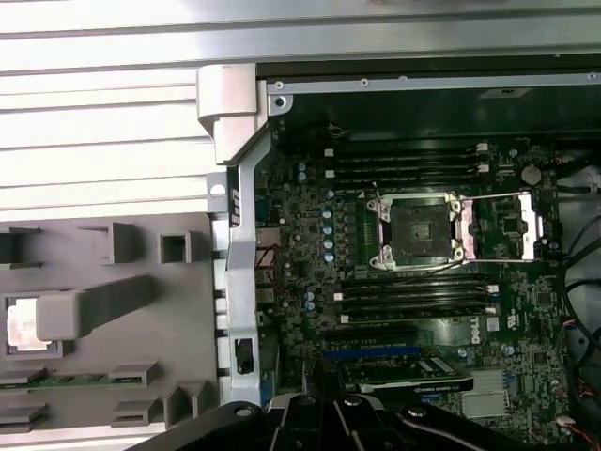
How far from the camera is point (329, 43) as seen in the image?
15.22 inches

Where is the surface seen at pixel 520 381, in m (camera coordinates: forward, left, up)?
(0.364, -0.219, -0.149)

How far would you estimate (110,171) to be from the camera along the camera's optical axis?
14.95 inches

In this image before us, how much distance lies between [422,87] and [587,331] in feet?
1.00

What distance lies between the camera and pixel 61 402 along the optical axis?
1.200 ft

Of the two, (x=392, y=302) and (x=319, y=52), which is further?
(x=319, y=52)

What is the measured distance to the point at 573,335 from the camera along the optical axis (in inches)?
14.65

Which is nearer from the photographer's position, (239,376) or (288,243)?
(239,376)

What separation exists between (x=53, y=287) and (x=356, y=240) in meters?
0.31

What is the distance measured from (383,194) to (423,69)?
160 millimetres

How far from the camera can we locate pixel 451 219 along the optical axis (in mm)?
365

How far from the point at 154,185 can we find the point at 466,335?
347 mm

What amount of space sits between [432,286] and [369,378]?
115mm

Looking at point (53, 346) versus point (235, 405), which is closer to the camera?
point (235, 405)

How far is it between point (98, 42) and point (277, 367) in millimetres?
370

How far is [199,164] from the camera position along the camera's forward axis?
1.251 feet

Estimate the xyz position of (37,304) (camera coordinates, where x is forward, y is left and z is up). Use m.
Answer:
(0.233, 0.166, -0.047)

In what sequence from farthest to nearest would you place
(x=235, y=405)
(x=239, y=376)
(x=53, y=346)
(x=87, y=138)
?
(x=87, y=138) → (x=53, y=346) → (x=239, y=376) → (x=235, y=405)

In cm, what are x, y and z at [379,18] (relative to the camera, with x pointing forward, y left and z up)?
(38.9, -8.5, 22.4)

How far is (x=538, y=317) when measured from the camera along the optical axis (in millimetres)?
366

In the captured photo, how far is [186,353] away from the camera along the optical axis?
0.37 meters

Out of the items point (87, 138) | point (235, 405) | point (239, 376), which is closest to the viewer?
point (235, 405)

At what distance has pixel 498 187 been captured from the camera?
1.214ft
